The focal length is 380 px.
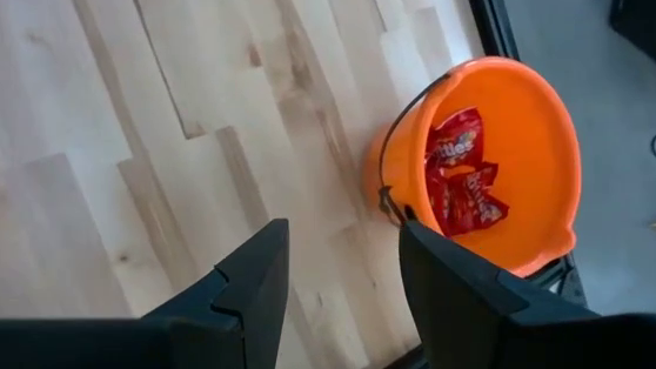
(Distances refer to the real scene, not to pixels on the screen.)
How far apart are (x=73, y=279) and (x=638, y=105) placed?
255.7cm

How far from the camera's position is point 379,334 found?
1.288 feet

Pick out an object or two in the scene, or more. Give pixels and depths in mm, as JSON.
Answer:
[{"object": "orange bucket", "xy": [533, 143], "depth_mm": 340}]

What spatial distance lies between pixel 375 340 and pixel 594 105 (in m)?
2.014

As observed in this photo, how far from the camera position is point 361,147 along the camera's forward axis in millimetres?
389

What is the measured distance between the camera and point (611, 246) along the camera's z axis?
75.04 inches

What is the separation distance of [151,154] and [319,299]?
0.200 meters

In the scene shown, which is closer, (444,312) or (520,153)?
(444,312)

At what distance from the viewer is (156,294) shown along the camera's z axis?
31.0 centimetres

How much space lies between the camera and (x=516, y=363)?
60 millimetres

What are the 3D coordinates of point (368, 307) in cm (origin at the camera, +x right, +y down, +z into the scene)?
(4.0, 12.3, 38.8)

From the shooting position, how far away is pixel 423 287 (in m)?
0.091

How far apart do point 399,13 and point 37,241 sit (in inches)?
15.52

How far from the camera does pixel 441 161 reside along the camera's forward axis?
38.2 centimetres

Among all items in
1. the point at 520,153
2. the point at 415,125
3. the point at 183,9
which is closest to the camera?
the point at 415,125

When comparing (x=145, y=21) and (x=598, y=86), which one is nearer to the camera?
(x=145, y=21)

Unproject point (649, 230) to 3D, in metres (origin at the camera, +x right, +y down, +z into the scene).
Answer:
(1.677, 0.242, 2.029)

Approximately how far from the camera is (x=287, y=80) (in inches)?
14.13
